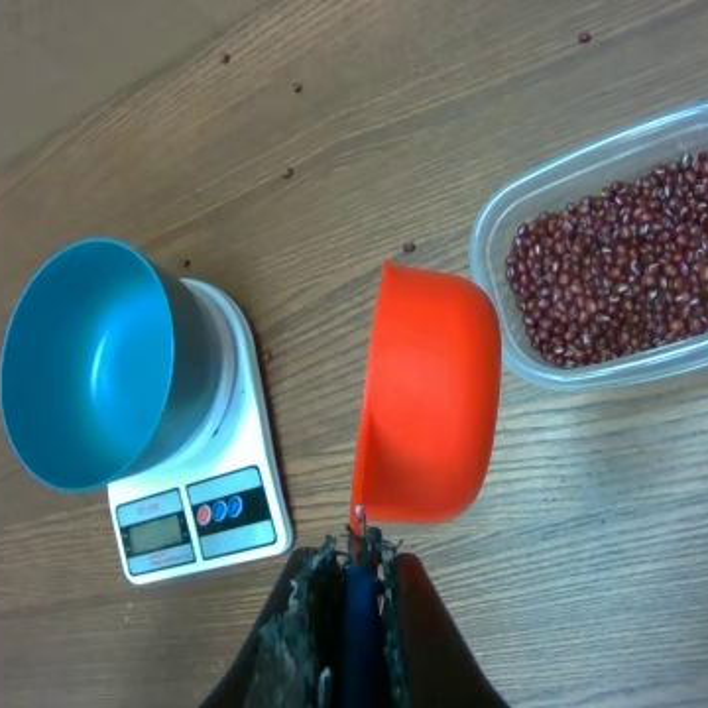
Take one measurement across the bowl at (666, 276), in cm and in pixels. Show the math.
Physical span: about 12.0 cm
Opposite edges: (614, 134), (700, 366)
Span in pixels = sqrt((700 - 614)^2 + (366 - 134)^2) = 247 px
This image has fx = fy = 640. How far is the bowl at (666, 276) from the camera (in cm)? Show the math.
Depth = focal length * physical span / span in pixels = 640 * 12.0 / 247 = 31.1 cm
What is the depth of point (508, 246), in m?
0.355
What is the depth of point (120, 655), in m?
0.498
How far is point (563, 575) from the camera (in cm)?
36.2
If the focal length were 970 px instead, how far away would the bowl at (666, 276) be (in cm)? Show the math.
Depth = focal length * physical span / span in pixels = 970 * 12.0 / 247 = 47.1 cm
